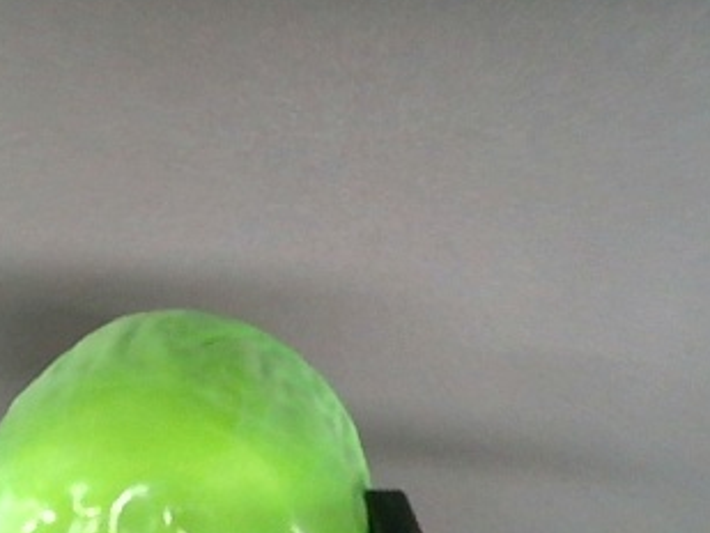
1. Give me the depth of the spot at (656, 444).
27.6 centimeters
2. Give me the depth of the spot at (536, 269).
26.6 centimeters
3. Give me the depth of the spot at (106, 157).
24.9 centimeters
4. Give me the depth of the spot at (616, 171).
26.5 centimeters
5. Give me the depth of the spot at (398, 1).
25.2 centimeters
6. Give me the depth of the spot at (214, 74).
24.9 centimeters
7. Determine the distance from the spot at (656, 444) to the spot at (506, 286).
6.4 centimeters
